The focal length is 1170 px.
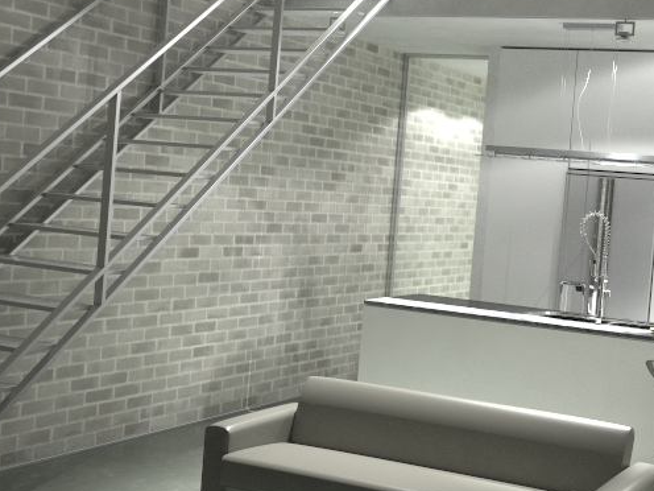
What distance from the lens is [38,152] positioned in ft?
18.0

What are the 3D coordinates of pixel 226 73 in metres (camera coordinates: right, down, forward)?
(-0.65, -1.13, 7.70)

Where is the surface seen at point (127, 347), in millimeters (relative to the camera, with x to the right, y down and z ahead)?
(-1269, 651, 7649)

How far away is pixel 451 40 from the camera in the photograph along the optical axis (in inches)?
373

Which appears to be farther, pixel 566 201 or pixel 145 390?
pixel 566 201

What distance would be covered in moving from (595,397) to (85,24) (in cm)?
384

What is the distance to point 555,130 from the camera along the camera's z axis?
9.32 meters

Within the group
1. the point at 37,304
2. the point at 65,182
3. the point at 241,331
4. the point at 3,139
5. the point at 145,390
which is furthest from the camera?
the point at 241,331

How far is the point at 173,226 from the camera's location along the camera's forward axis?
21.1 feet

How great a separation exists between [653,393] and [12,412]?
12.4ft

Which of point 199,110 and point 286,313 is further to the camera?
point 286,313

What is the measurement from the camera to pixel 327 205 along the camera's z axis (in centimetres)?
973

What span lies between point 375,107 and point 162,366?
135 inches

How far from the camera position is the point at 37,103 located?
674cm

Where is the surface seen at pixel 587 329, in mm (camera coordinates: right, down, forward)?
(1639, 529, 7272)

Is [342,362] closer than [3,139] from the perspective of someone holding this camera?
No

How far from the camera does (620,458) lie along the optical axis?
17.9 feet

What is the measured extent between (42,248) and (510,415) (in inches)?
114

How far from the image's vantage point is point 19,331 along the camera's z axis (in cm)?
680

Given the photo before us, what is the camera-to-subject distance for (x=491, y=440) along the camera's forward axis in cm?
577

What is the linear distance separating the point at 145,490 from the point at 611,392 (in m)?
2.86

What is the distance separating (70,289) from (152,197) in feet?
2.98

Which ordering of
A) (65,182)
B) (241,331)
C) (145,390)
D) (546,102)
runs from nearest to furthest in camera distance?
(65,182) → (145,390) → (241,331) → (546,102)
